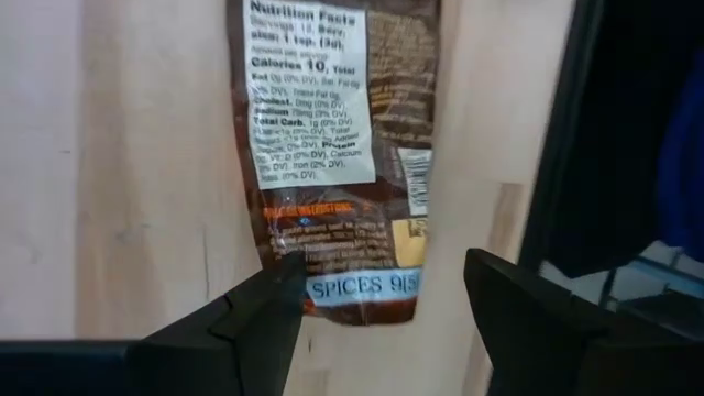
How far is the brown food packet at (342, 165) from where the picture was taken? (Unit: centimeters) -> Maybe 11.3 centimeters.
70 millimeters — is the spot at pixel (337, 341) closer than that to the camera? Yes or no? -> no
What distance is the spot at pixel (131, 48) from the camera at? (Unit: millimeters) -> Its depth is about 103 millimeters.
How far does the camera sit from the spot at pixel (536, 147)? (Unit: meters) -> It's 0.178 meters away.
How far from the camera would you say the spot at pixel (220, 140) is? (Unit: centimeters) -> It's roughly 11.8 centimeters from the lens.
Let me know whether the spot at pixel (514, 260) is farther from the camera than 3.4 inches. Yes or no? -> yes
